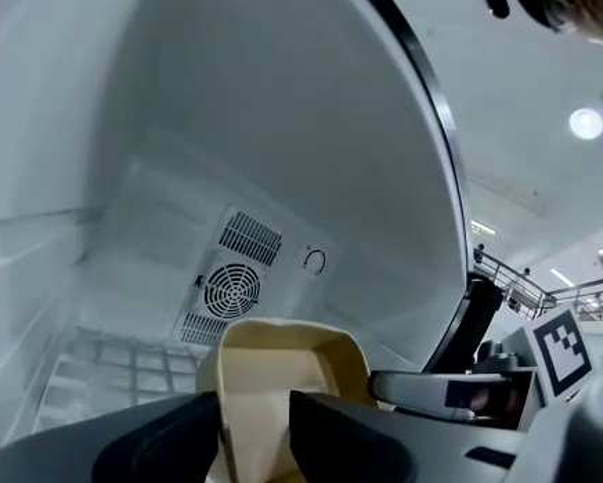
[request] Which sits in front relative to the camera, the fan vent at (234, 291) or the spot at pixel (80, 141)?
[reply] The spot at pixel (80, 141)
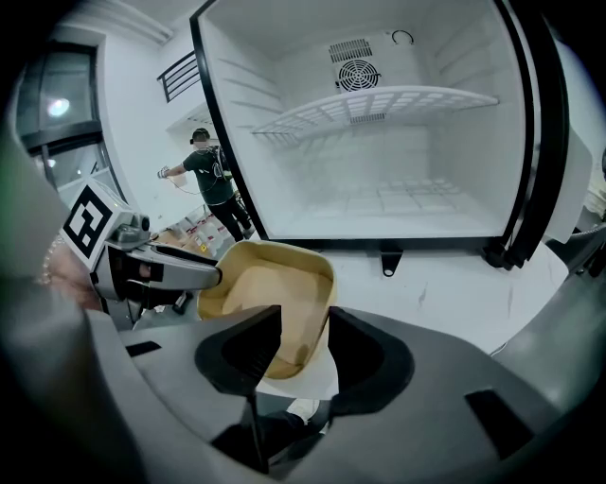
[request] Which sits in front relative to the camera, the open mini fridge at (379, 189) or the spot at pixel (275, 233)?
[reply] The spot at pixel (275, 233)
